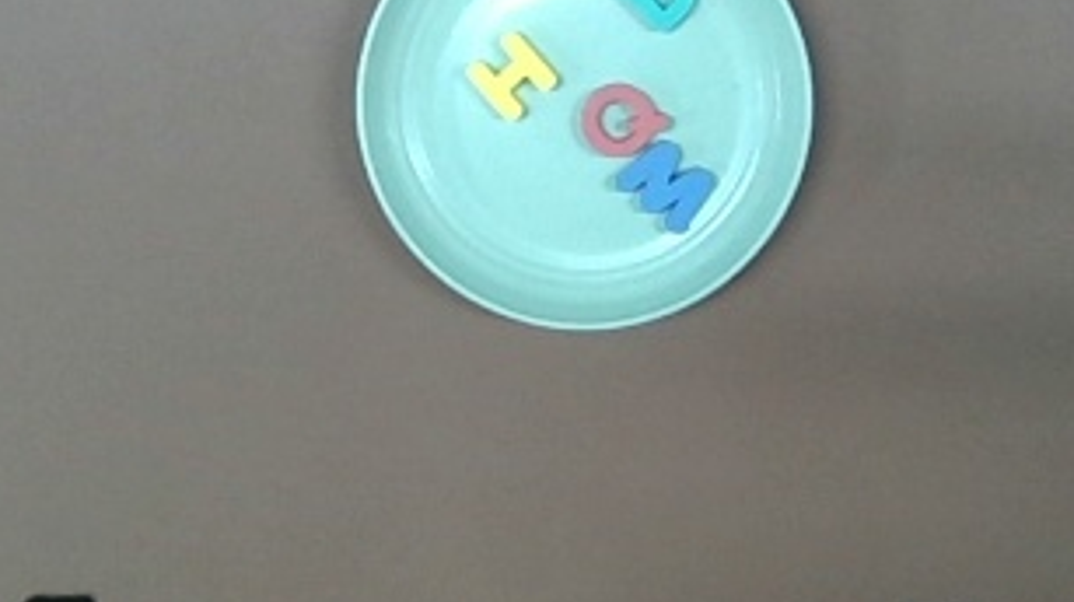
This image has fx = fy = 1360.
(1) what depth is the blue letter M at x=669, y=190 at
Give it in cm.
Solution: approx. 61.3 centimetres
